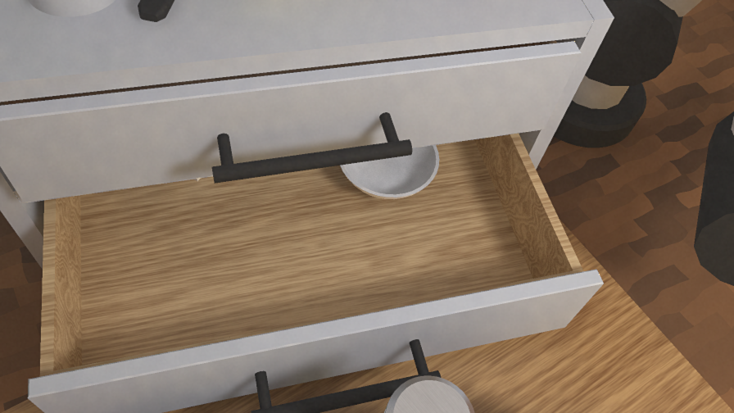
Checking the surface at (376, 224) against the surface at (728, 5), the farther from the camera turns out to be the surface at (728, 5).
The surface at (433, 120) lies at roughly 469 mm from the camera.
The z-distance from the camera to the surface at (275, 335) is 419 mm.
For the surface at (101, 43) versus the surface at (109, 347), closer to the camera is the surface at (101, 43).
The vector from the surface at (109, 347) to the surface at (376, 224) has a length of 238 mm.
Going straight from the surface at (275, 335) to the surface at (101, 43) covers 210 mm.
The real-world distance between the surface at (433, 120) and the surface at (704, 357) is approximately 316 mm.
